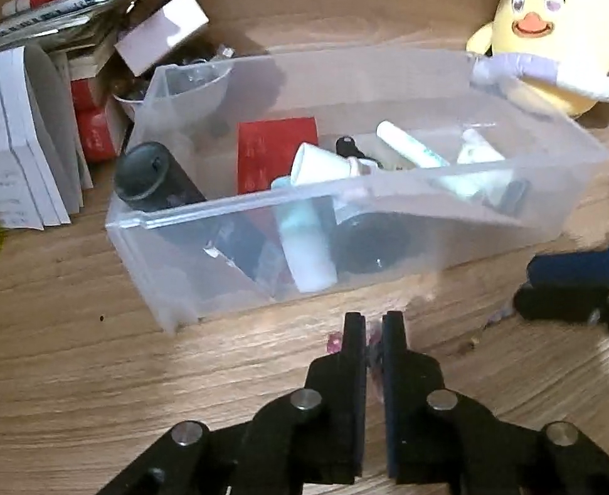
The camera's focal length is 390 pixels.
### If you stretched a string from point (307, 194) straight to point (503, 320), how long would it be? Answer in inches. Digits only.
5.0

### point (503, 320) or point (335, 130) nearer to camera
point (503, 320)

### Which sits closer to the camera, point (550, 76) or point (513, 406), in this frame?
point (513, 406)

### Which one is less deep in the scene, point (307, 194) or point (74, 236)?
point (307, 194)

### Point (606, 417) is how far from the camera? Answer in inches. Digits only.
5.3

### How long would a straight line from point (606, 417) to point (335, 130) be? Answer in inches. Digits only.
10.9

